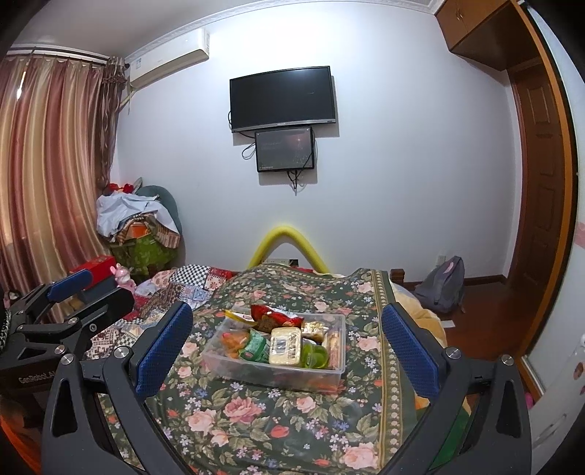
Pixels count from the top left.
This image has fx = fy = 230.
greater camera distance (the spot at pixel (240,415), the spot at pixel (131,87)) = spot at pixel (131,87)
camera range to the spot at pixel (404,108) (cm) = 123
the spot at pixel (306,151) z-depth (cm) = 139
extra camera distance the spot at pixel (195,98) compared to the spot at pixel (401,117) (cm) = 20
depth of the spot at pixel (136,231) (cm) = 140
